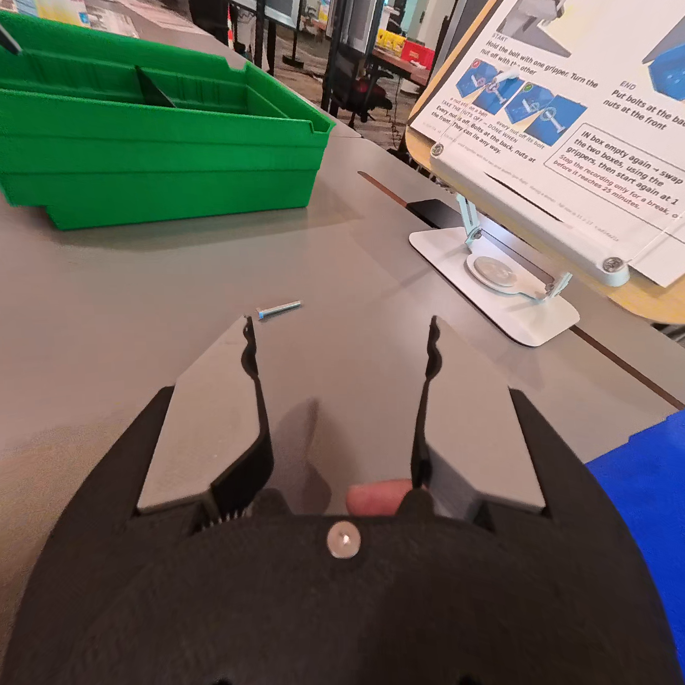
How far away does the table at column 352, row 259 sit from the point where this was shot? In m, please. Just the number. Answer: 0.346
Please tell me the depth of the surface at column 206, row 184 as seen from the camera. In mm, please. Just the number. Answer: 291
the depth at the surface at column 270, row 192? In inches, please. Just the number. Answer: 13.6
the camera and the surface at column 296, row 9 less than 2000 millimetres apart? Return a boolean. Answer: True
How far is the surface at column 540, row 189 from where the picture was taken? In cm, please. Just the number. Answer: 25.4
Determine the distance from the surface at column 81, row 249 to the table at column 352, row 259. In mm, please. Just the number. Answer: 256
